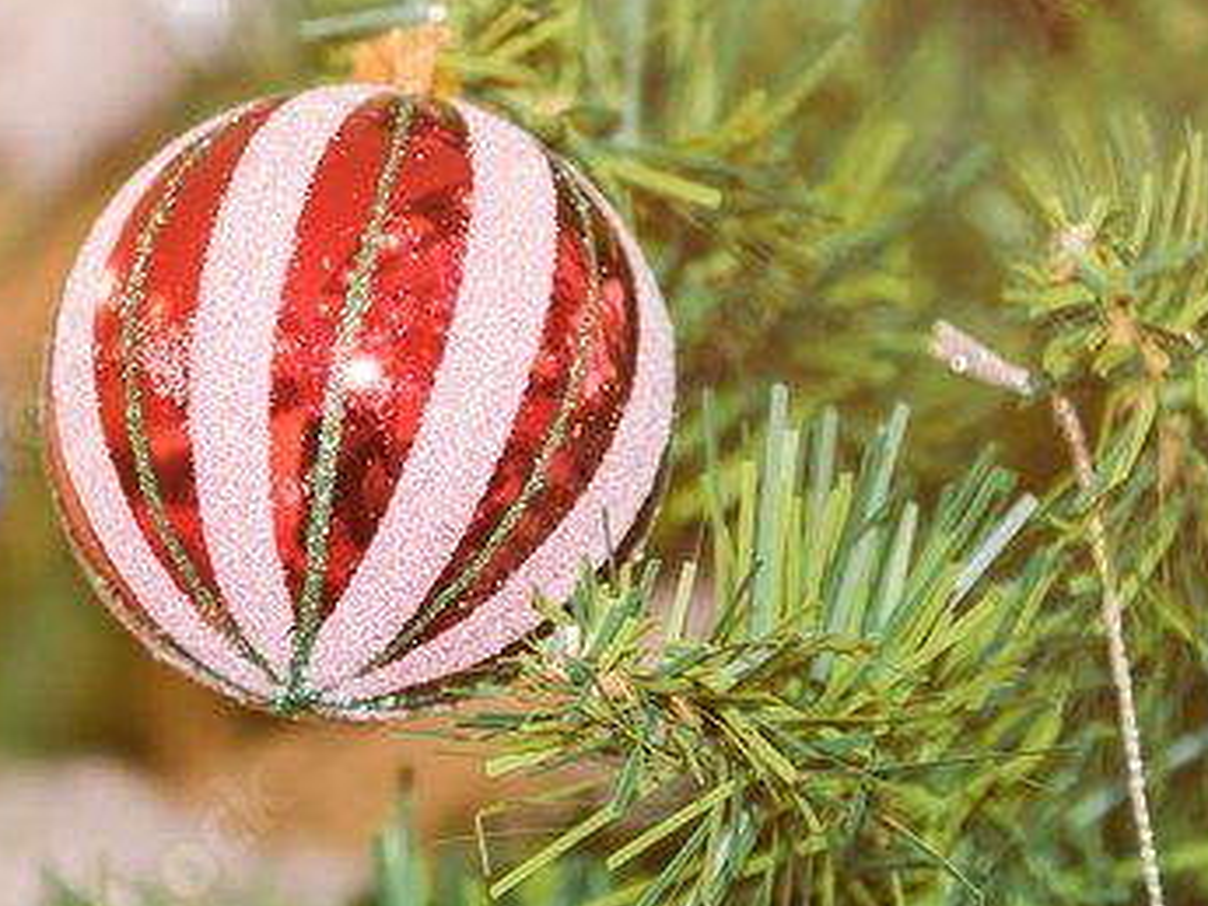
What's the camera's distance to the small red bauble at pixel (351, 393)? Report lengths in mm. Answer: 319 mm
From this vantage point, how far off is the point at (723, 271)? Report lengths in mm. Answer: 365 mm
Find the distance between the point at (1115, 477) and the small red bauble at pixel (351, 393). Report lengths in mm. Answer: 75 mm
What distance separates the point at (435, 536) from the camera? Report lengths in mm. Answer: 320 mm
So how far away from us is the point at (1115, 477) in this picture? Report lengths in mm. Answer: 318 mm
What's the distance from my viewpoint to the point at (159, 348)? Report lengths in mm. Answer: 327 mm
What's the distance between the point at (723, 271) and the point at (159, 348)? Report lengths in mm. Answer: 74 mm
